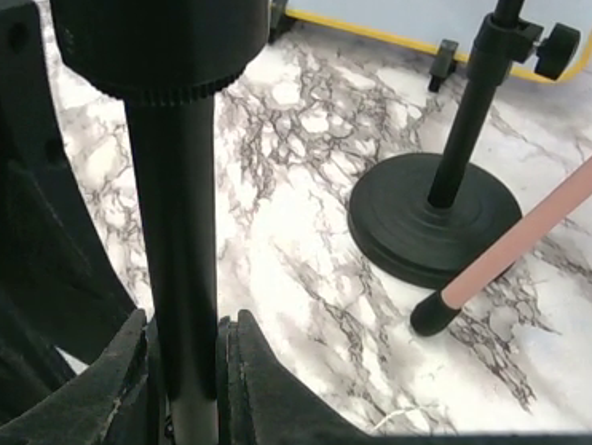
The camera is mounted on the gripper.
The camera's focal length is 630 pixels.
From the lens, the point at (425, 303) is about 14.1 in away.
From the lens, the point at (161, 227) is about 3.4 in away.
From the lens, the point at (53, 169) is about 6.6 in away.
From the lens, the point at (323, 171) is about 18.0 in away.
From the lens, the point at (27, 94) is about 6.3 in away.
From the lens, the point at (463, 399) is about 13.4 in away.
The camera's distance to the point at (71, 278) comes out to 6.8 in.
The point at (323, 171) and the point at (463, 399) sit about 7.4 in from each other.
